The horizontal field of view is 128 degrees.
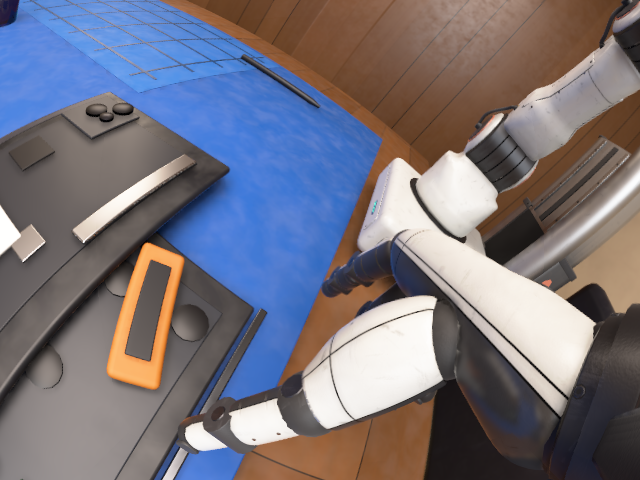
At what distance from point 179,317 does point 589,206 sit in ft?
1.768

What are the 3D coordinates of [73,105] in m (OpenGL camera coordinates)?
(-0.362, 0.198, -0.274)

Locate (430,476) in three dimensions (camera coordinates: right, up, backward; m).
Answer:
(0.263, -0.564, -0.479)

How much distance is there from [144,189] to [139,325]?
0.147 m

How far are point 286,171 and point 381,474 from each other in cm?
48.0

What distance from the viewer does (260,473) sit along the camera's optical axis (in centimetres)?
19.6

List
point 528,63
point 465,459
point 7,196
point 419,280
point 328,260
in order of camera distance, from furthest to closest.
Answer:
point 528,63
point 465,459
point 328,260
point 7,196
point 419,280

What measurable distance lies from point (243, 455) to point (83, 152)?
1.203 feet

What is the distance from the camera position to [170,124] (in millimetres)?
393

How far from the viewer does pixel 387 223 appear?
39.7 centimetres

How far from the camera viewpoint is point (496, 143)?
39.1 centimetres

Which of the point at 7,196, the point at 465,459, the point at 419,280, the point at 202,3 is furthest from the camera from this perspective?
the point at 202,3

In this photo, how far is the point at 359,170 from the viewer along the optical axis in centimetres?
66.5

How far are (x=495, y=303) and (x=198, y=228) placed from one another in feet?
1.029

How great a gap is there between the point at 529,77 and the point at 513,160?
47.93 inches

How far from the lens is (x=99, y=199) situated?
0.228 meters

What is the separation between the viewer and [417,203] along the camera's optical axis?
491mm

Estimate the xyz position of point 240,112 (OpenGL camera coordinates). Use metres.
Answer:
(-0.163, 0.262, -0.531)

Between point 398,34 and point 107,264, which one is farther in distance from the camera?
point 398,34

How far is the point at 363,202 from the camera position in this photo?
0.595m

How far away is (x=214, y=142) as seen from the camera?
16.84 inches

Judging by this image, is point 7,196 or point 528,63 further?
point 528,63

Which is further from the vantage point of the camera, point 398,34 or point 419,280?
point 398,34
